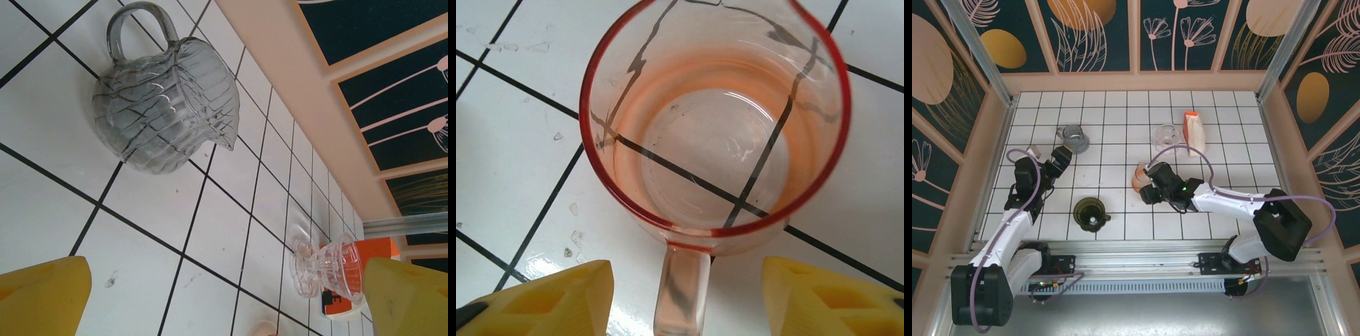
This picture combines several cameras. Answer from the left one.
How far apart sideways are the gripper tips and the grey ribbed pitcher at (x=165, y=105), and in what direction? Roughly is fine.
=> 44 mm left
What forward distance along the gripper's pointing direction separates the fingertips from the grey ribbed pitcher at (x=165, y=105)? Roughly is fine.
=> 131 mm
